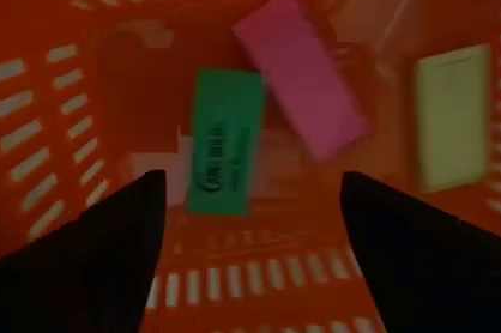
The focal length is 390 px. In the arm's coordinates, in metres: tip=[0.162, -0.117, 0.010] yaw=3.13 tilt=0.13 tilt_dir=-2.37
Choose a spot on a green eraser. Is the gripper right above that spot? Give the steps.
Green eraser: pixel (228, 89)
Spot straight below the gripper: (251, 171)
Offset right in the image ≈ -0.007 m
Offset up in the image ≈ 0.027 m
Image right, in the arm's axes = (cos(yaw), sin(yaw)) = (cos(3.13), sin(3.13)) = (-1.000, 0.012)
Image up, in the arm's axes = (-sin(yaw), cos(yaw)) = (-0.012, -1.000)
Move = offset right × image right + offset up × image up = -0.007 × (-1.000, 0.012) + 0.027 × (-0.012, -1.000) = (0.007, -0.027) m
New position = tip + move = (0.162, -0.117) + (0.007, -0.027) = (0.169, -0.144) m
Length of the move = √(0.007² + (-0.027)²) = 0.028 m
Lined up (within 0.02 m)? 0.028 ≥ 0.02, so no
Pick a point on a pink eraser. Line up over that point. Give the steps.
Pink eraser: pixel (276, 34)
Spot straight below the gripper: (251, 171)
Offset right in the image ≈ 0.007 m
Offset up in the image ≈ 0.043 m
Image right, in the arm's axes = (cos(yaw), sin(yaw)) = (cos(3.13), sin(3.13)) = (-1.000, 0.012)
Image up, in the arm's axes = (-sin(yaw), cos(yaw)) = (-0.012, -1.000)
Move = offset right × image right + offset up × image up = 0.007 × (-1.000, 0.012) + 0.043 × (-0.012, -1.000) = (-0.008, -0.043) m
New position = tip + move = (0.162, -0.117) + (-0.008, -0.043) = (0.154, -0.160) m
Length of the move = √((-0.008)² + (-0.043)²) = 0.044 m
Lined up already (within 0.02 m)? 0.044 ≥ 0.02, so no
